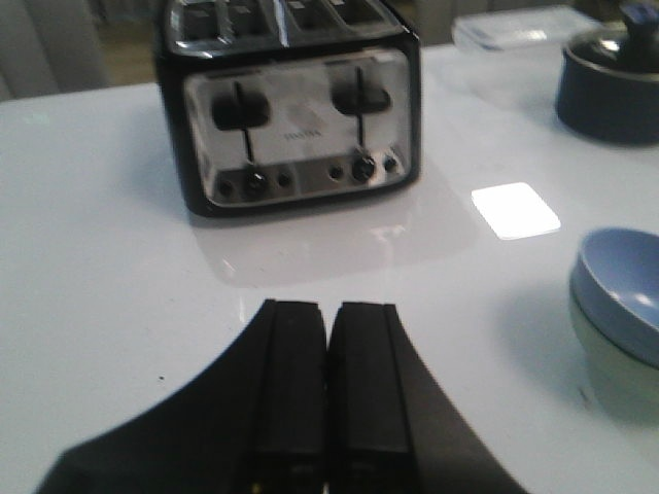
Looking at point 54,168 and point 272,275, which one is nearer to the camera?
point 272,275

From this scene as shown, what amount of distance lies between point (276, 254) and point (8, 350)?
238 mm

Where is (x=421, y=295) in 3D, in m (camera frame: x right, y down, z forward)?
(0.081, 0.064, 0.449)

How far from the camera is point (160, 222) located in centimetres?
55.3

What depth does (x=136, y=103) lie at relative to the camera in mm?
806

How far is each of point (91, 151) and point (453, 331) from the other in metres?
0.538

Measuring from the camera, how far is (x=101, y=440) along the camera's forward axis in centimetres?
6.6

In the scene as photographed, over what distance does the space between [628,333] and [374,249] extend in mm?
240

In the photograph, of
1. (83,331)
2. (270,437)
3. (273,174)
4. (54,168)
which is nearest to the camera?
(270,437)

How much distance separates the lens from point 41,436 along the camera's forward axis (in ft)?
1.164

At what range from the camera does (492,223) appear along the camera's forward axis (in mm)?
530

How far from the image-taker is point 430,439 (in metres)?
0.074

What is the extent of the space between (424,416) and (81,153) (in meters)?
0.709

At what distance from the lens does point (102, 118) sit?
767 mm

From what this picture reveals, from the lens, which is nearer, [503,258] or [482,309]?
[482,309]

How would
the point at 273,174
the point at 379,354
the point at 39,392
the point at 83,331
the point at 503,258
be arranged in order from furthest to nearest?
the point at 273,174, the point at 503,258, the point at 83,331, the point at 39,392, the point at 379,354

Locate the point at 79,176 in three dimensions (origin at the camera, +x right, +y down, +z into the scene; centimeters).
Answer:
(-31.4, -6.0, 63.7)

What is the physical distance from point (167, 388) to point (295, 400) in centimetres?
33.7

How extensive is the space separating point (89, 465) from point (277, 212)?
0.499 metres

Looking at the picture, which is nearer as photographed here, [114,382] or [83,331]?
[114,382]

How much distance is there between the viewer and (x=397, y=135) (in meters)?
0.524

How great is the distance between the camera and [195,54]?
45.0cm

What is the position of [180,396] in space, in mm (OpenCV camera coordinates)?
(-23, 27, 78)
